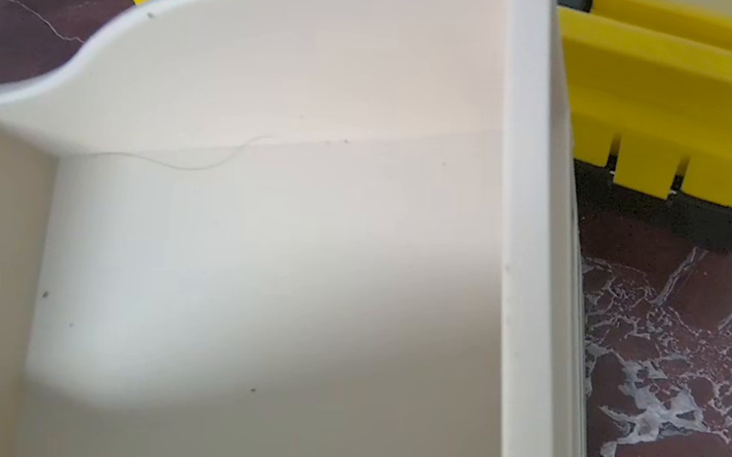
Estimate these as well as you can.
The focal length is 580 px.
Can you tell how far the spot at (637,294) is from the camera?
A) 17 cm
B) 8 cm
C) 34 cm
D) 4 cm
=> C)
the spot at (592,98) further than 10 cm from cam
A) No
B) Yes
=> B)
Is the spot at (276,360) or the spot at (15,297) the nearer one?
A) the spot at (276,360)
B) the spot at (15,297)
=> A)
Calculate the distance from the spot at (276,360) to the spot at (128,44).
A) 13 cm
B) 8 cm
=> B)
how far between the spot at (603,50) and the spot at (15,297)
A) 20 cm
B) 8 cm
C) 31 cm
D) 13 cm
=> A)
